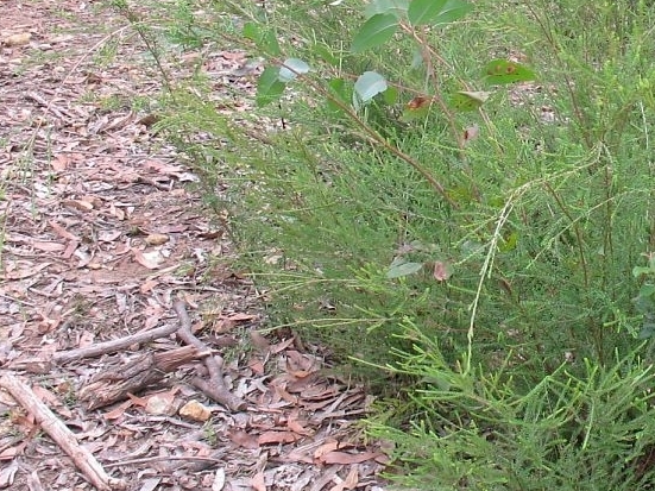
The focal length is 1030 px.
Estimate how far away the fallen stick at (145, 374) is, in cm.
288.0
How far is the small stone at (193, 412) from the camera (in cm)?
276.4
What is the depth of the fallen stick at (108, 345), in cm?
300.0
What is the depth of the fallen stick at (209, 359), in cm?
289.6
